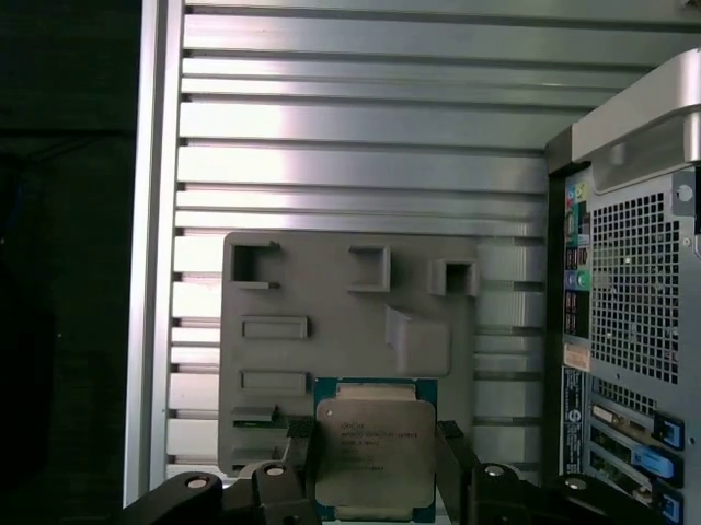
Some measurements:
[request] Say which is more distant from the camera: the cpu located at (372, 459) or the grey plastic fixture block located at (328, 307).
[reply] the grey plastic fixture block
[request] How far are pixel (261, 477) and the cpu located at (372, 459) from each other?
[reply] 2.2 inches
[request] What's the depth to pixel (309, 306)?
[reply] 14.7 inches
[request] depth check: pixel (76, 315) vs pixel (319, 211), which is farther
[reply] pixel (76, 315)
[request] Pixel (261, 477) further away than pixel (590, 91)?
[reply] nope
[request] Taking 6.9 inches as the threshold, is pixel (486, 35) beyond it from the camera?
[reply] yep
